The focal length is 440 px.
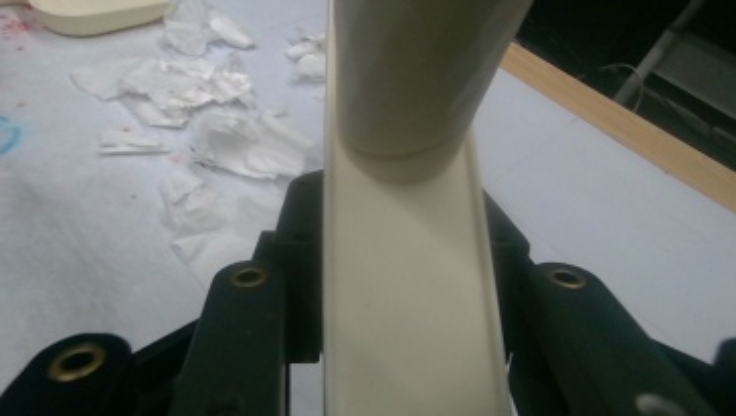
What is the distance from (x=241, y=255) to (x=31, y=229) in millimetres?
111

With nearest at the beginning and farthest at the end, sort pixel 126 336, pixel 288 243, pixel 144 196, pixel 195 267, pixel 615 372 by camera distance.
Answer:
pixel 615 372 → pixel 288 243 → pixel 126 336 → pixel 195 267 → pixel 144 196

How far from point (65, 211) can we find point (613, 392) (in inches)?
10.42

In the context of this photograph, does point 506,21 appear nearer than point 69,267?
Yes

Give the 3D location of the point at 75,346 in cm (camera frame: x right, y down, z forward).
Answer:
(-4.1, 1.9, 5.9)

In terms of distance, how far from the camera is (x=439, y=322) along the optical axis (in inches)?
2.87

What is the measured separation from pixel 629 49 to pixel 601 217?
1.49m

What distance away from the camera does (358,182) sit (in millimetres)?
86

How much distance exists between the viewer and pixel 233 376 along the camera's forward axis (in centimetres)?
5.3

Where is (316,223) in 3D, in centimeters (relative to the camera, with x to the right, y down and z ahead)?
(-1.0, 0.3, 8.8)

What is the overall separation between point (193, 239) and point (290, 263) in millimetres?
175

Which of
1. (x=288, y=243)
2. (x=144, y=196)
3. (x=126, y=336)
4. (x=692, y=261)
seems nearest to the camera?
(x=288, y=243)

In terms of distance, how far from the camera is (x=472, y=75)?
0.228 feet

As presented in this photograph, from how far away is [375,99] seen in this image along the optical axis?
75 millimetres

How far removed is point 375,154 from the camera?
87mm

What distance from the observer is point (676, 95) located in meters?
1.46

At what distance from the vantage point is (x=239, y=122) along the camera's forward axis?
0.30 meters

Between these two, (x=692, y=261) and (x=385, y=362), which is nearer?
(x=385, y=362)

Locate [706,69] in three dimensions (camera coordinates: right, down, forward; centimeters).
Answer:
(102.6, -42.2, 137.0)

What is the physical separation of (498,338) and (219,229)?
7.89 inches

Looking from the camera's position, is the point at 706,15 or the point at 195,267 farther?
the point at 706,15

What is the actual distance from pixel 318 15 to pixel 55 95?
0.788 feet

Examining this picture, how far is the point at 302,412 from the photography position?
196 mm
